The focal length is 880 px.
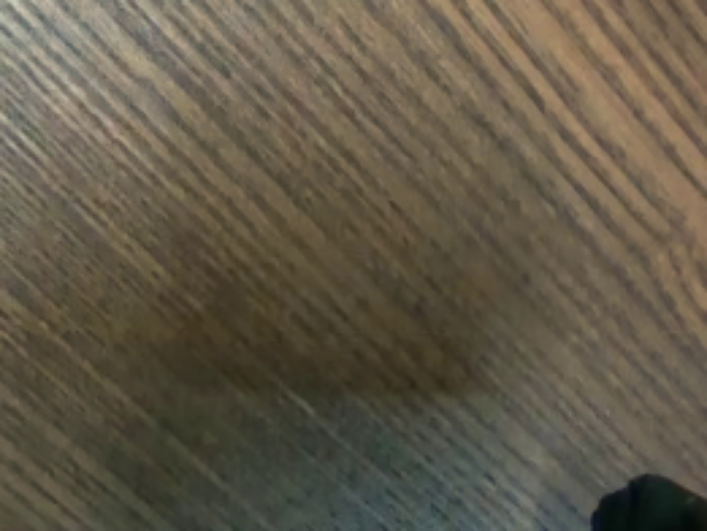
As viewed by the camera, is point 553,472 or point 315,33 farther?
point 553,472

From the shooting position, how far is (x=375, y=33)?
0.351ft

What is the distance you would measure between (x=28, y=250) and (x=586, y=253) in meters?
0.071

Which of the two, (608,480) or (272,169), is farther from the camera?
(608,480)

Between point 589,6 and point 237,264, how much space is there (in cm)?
5.4

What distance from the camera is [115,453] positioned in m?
0.108

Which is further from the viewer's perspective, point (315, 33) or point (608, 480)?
point (608, 480)

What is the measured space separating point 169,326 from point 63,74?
33 mm

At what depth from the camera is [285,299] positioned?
0.362 feet

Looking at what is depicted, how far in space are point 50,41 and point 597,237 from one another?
0.240ft

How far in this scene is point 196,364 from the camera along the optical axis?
10.9cm

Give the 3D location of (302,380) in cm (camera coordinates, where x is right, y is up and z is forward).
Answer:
(-0.7, -1.4, 11.3)

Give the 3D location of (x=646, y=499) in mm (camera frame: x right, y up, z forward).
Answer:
(29, -24, 98)

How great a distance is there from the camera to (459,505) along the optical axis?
123mm

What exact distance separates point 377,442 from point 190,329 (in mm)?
29

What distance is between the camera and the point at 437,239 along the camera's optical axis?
11.4cm

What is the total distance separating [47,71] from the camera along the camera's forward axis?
96mm

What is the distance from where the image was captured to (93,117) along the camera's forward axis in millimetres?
99

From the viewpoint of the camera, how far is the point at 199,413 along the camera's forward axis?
11.0 cm

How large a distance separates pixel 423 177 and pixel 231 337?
0.102 feet

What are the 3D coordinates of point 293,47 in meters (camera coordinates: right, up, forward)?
(-0.007, 0.026, 0.104)
